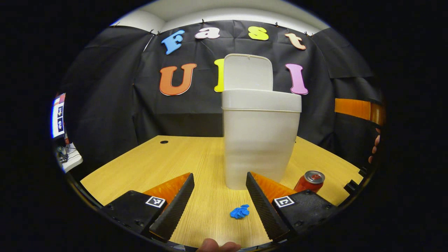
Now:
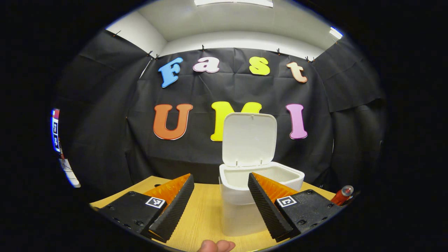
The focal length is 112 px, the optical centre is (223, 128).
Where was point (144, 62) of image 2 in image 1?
[146, 38]
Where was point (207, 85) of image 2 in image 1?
[209, 47]
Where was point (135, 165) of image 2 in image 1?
[142, 128]
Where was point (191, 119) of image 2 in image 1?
[195, 75]
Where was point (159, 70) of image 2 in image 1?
[162, 42]
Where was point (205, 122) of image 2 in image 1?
[208, 76]
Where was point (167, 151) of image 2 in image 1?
[173, 106]
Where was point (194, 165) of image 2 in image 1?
[199, 115]
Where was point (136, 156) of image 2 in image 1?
[143, 117]
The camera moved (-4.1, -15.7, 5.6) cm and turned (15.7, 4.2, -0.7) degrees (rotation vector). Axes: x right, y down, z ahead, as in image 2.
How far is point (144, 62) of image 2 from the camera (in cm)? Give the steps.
Same point in image 1: (146, 38)
Lens distortion: too large to triangulate
Depth ≈ 66.7 cm
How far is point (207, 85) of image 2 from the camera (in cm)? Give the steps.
Same point in image 1: (209, 47)
Lens distortion: too large to triangulate
Depth ≈ 76.7 cm
